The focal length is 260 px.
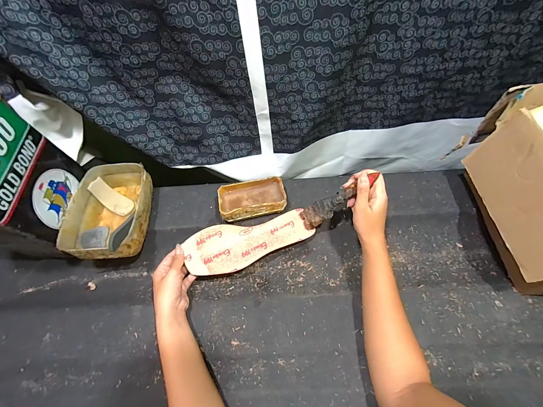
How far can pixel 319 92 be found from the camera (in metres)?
0.52

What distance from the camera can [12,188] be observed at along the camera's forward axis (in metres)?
0.36

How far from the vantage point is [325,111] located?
1.863 feet

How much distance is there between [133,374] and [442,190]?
2.082 feet

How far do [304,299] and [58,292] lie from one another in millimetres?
454

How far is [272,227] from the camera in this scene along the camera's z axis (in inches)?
18.77

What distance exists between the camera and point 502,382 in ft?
1.16

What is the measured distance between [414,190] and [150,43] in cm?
56.7

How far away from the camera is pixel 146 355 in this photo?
39.8 cm

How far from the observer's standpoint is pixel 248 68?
46.6 centimetres

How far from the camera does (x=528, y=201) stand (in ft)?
1.19

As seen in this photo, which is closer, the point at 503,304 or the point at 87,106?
the point at 503,304

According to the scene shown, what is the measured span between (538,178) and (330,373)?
0.40m

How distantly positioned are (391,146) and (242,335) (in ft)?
2.00

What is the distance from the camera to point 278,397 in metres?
0.36

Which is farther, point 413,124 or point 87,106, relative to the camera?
point 413,124

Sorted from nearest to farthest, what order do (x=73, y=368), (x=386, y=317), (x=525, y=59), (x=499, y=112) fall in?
(x=386, y=317), (x=73, y=368), (x=499, y=112), (x=525, y=59)

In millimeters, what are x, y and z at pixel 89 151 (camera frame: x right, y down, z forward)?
(-511, -147, 717)

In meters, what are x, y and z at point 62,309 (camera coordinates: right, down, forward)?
(-0.358, 0.182, 0.438)

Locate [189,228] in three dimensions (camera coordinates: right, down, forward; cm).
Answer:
(-16.2, 4.9, 50.5)

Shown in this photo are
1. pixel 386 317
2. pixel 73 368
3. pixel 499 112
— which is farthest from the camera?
pixel 499 112

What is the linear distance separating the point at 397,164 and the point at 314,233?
485mm

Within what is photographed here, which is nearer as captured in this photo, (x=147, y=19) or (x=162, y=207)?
(x=147, y=19)
